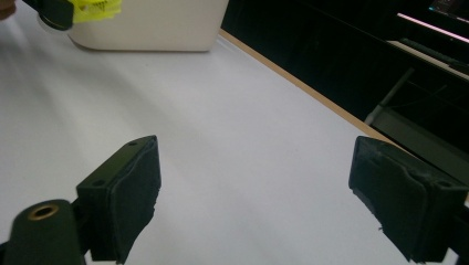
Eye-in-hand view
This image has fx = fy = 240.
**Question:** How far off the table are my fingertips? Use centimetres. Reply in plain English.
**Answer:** The tips are 10.4 centimeters up.

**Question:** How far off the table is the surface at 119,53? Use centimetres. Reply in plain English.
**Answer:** It's 0.0 centimeters up.

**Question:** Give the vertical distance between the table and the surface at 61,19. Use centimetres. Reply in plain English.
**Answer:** It's 8.6 centimeters up.

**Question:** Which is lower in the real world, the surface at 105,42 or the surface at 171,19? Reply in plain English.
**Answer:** It's the surface at 105,42.

